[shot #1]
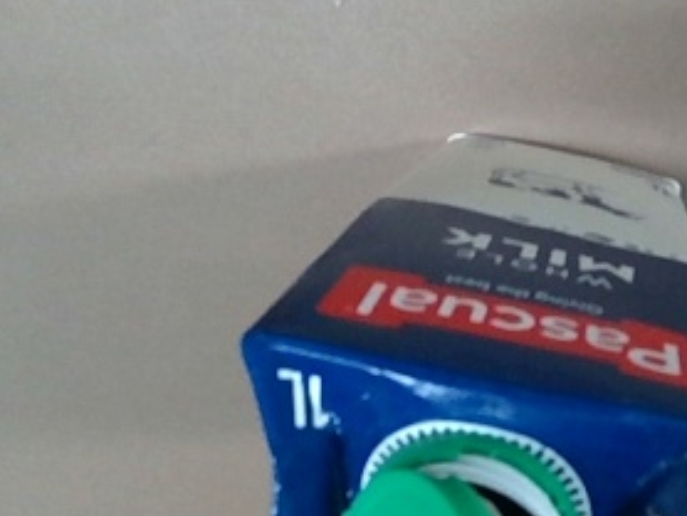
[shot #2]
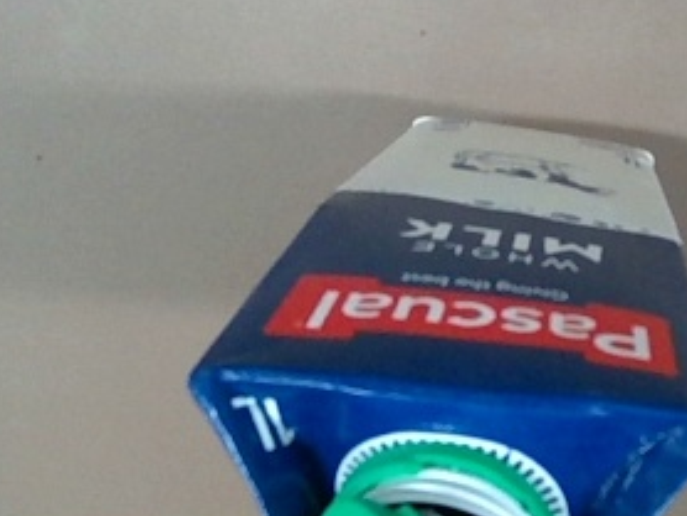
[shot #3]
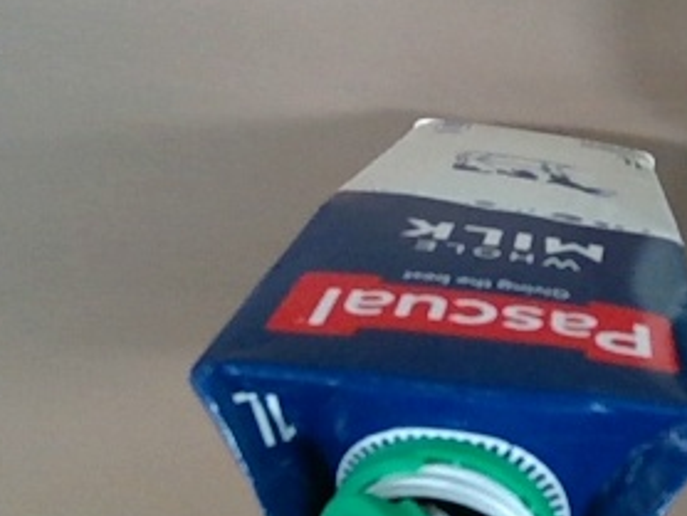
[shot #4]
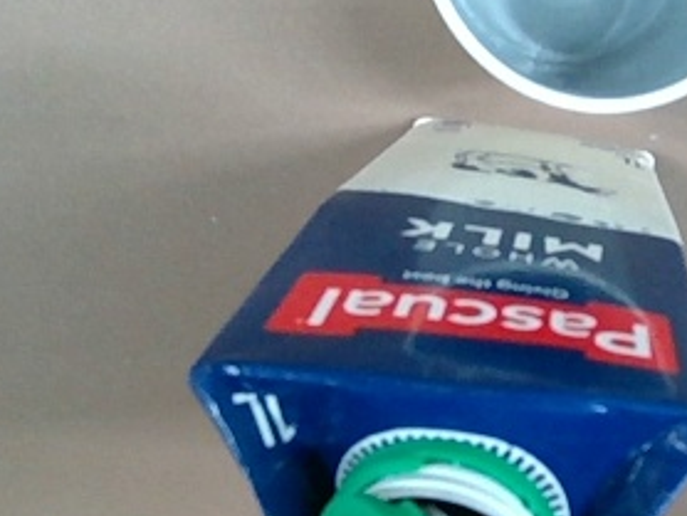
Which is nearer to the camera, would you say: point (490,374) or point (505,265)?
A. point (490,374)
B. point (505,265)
A

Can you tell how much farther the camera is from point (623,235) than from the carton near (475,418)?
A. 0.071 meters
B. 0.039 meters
A

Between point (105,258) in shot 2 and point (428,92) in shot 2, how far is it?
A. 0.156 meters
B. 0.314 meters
A

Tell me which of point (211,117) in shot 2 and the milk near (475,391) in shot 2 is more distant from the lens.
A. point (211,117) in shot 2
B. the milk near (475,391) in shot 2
A

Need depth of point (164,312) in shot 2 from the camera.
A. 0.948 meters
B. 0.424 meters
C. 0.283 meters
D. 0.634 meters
B

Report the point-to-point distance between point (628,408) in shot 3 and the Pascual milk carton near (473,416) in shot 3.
0.020 meters

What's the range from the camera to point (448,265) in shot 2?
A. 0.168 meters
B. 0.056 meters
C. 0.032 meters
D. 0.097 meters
A

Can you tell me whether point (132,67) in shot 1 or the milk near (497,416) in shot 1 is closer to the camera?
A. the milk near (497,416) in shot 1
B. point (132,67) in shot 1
A

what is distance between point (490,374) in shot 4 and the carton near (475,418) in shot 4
0.007 meters

